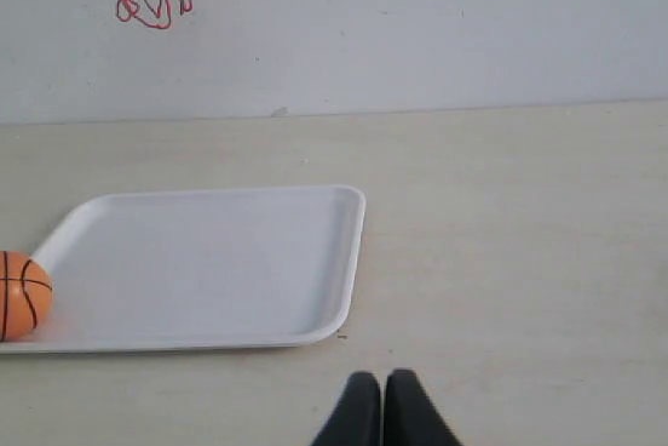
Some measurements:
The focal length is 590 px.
1. With x increasing rightward, is the step dx from the ball to the image centre positive?
yes
2. Someone sees this photo reflected in a mirror. Which half, left or right, should they look at to find the part of the tray @ <205, 268>?
right
3. Scanning this image left to right, as in English, would you reach the tray @ <205, 268> before or after the centre?
before
4. If I flick the ball sideways toward whichever left-or-right border of the image is farthest, does it go left or right?
right
